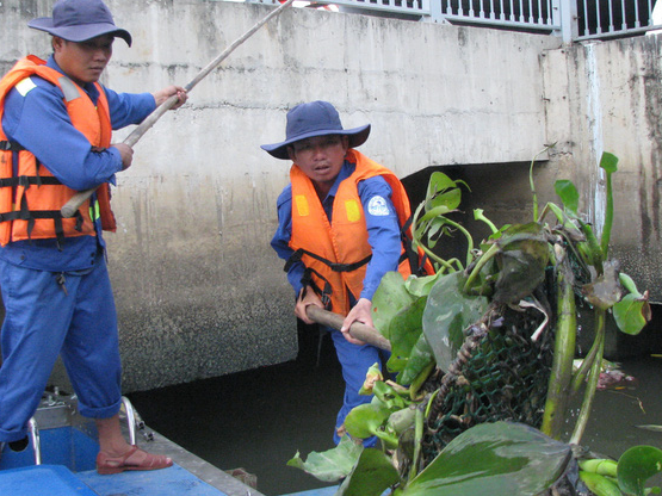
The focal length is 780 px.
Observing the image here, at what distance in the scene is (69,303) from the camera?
275 cm

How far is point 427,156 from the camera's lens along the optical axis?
5890 mm

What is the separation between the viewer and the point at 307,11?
5.17 m

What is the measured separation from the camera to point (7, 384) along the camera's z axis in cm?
268

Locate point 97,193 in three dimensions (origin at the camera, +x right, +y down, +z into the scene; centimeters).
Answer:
(-88, -20, 299)

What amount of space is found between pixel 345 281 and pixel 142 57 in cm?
206

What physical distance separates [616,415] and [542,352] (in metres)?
4.46

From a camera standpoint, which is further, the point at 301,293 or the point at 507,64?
the point at 507,64

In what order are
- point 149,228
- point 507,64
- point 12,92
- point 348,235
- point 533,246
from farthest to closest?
point 507,64
point 149,228
point 348,235
point 12,92
point 533,246

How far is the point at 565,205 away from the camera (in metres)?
1.33

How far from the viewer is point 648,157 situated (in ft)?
20.0

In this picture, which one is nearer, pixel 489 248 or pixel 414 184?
pixel 489 248

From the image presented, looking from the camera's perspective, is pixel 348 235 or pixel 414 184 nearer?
pixel 348 235

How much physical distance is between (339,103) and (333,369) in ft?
7.74

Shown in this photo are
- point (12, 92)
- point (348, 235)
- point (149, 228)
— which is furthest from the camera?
point (149, 228)

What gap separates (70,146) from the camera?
8.55 ft

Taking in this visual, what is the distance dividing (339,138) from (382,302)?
65.6 inches

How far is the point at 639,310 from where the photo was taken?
1.25m

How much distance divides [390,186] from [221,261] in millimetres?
1932

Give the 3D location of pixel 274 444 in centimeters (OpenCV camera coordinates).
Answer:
(-36, 126, 503)

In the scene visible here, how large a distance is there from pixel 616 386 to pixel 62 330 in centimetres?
451

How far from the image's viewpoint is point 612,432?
5020mm

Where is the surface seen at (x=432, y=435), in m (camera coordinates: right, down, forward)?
(0.17, 0.32, 1.31)
